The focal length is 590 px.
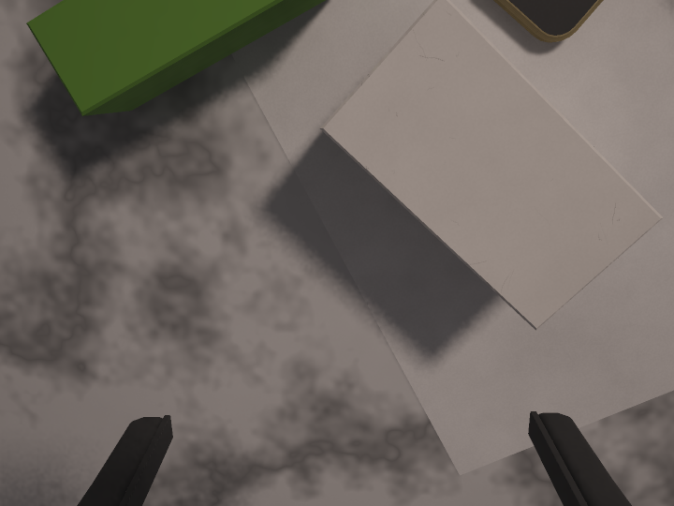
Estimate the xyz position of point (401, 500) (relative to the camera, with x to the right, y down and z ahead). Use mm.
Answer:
(31, 118, 281)

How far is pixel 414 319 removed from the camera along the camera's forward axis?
0.837 feet

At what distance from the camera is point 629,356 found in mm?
254

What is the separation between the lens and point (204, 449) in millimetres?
280

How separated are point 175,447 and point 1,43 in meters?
0.190

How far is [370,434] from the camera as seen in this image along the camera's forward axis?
272 mm

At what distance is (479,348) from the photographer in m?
0.257

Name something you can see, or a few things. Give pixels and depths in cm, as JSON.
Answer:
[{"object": "block", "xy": [147, 43], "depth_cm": 18.8}]

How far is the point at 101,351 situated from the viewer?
0.882 feet

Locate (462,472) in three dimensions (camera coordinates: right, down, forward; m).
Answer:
(0.059, 0.102, 0.275)

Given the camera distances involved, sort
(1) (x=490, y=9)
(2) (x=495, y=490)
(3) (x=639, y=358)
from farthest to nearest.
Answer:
1. (2) (x=495, y=490)
2. (3) (x=639, y=358)
3. (1) (x=490, y=9)

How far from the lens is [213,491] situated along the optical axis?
286 millimetres

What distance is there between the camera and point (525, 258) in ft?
0.623

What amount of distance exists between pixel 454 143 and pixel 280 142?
3.24 inches

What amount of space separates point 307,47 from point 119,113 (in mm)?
81

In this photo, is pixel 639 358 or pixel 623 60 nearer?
pixel 623 60

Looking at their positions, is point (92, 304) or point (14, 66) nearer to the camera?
point (14, 66)

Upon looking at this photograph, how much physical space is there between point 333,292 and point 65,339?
0.410 ft
